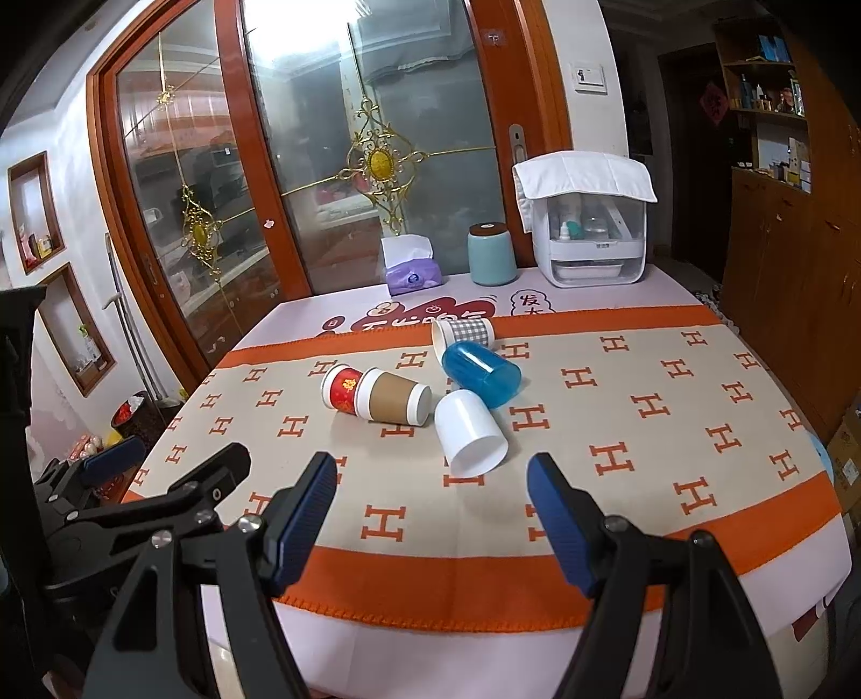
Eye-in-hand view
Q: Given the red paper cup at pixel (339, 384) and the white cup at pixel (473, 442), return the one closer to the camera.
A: white cup
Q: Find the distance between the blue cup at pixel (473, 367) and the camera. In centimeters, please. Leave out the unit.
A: 42.1
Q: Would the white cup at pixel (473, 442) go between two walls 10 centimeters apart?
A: yes
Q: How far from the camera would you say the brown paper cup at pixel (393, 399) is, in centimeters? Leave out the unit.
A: 40.8
